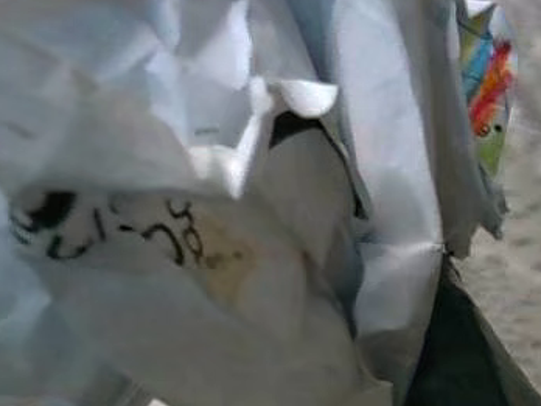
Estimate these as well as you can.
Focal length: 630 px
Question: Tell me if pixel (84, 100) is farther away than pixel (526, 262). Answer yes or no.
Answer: No.

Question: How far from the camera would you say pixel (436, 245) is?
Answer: Around 6.4 cm.

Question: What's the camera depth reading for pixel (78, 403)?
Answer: Around 6.7 cm.

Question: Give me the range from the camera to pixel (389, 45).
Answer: Around 6.9 cm.

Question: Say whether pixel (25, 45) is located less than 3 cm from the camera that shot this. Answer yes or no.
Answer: No.

